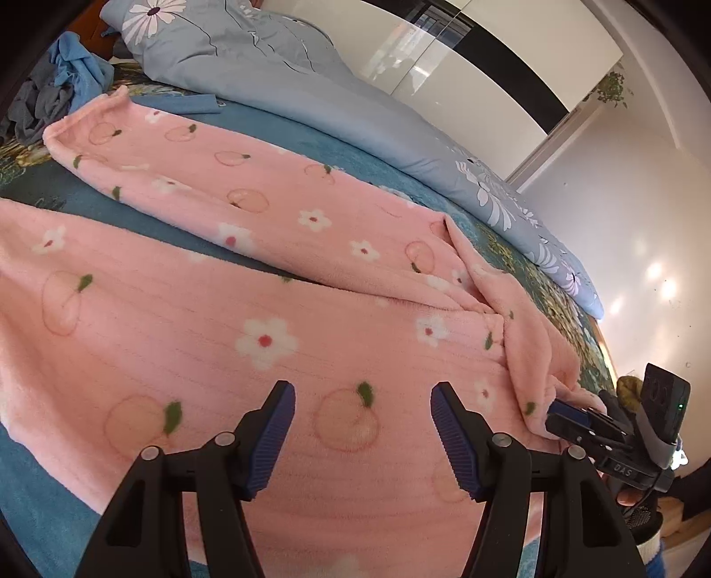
The point at (137, 417) has a depth from the camera of 9.6 centimetres.
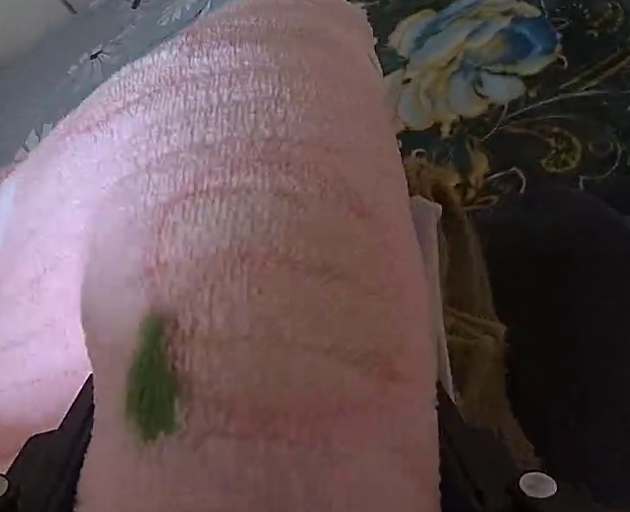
The point at (393, 53) has a depth from the camera of 51.5 centimetres.
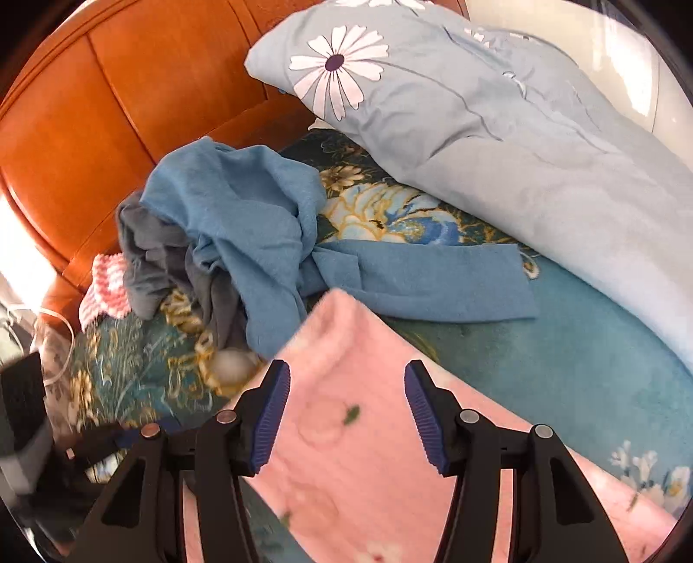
The pink garment located at (373, 433) has a depth from the camera of 18.0 centimetres.
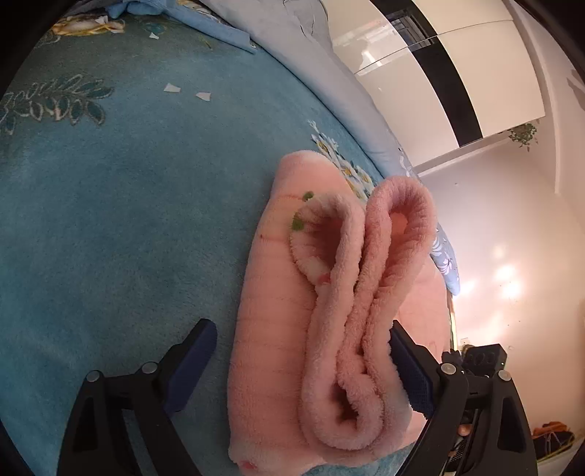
The teal floral bedspread located at (128, 220) has a depth from the camera of 9.2 centimetres.
